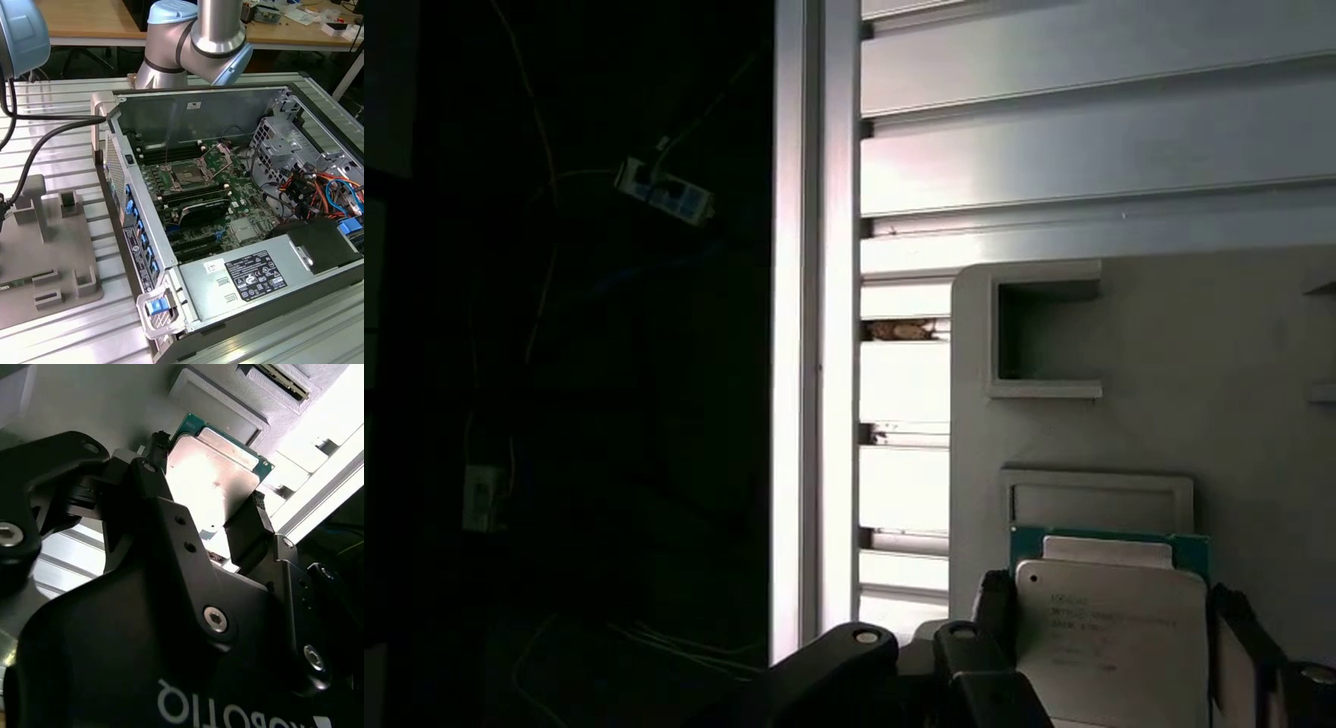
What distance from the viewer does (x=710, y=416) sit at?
3.641 feet

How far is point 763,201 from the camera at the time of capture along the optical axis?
108.2 centimetres

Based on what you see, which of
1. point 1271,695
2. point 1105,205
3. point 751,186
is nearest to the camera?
point 1271,695

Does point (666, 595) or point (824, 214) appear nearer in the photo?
point (824, 214)

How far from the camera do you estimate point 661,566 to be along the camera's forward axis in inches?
44.76

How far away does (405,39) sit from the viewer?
1229 mm

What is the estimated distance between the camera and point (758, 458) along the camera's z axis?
1.078 metres

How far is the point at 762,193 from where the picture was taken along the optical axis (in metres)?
1.083

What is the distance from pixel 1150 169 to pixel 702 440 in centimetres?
101.9

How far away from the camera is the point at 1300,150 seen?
169 millimetres

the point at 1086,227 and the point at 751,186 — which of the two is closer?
the point at 1086,227

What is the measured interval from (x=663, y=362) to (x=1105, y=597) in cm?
107.6

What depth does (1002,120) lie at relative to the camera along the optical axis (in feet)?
0.643

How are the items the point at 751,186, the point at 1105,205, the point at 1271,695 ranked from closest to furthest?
the point at 1271,695 < the point at 1105,205 < the point at 751,186

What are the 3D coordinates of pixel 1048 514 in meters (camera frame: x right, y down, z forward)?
(0.061, 0.042, 0.181)

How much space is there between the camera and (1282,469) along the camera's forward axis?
0.158m

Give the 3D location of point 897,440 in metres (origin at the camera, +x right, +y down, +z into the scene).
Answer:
(0.018, 0.022, 0.209)

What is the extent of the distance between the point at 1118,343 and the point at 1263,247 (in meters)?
0.047

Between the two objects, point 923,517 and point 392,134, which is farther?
point 392,134

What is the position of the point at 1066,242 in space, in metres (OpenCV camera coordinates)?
(0.069, -0.042, 0.189)

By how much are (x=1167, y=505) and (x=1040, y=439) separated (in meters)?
0.039

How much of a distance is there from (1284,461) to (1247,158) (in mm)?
88

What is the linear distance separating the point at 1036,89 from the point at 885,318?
88mm
